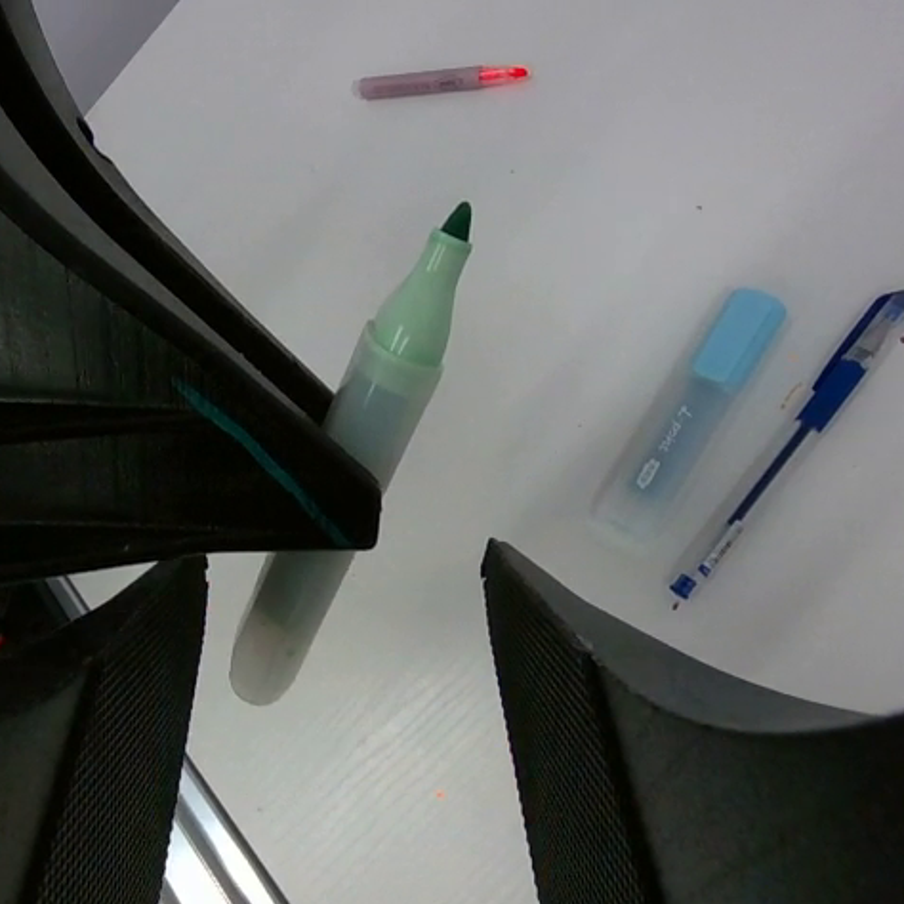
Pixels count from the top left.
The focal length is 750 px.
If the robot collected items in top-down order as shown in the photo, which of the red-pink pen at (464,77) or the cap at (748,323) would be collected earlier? the red-pink pen
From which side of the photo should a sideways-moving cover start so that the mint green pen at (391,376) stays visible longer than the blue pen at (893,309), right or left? right
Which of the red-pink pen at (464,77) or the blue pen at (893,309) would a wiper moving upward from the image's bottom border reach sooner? the blue pen
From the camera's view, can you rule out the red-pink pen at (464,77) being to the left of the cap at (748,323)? no
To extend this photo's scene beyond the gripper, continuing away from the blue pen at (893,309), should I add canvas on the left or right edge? left
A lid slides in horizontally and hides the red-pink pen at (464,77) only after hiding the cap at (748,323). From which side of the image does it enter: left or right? right
